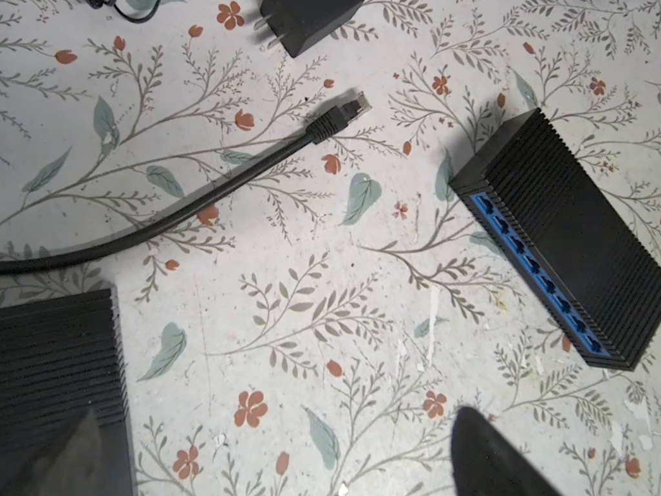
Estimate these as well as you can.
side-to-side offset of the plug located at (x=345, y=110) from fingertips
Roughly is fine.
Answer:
From here, 4 centimeters right.
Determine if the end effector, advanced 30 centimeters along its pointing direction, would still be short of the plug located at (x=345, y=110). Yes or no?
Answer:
No.
